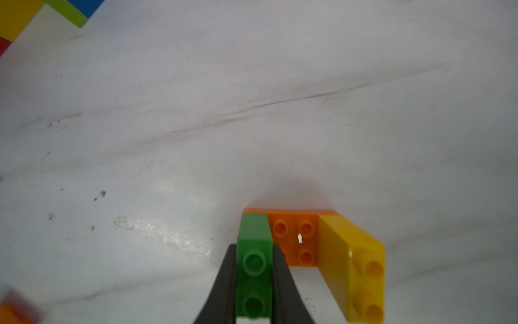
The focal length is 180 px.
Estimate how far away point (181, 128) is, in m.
0.121
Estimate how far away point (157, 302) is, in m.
0.119
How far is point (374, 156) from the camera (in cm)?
12.3
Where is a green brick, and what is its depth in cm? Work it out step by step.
Location: (254, 247)
Edge pixels: (236, 265), (272, 266)
Span in pixels = √((272 - 236)² + (266 - 265)²) = 36 px
Actual span ≈ 1.4 cm
Depth = focal length × actual span / span in pixels = 180 × 1.4 / 36 = 7.0 cm
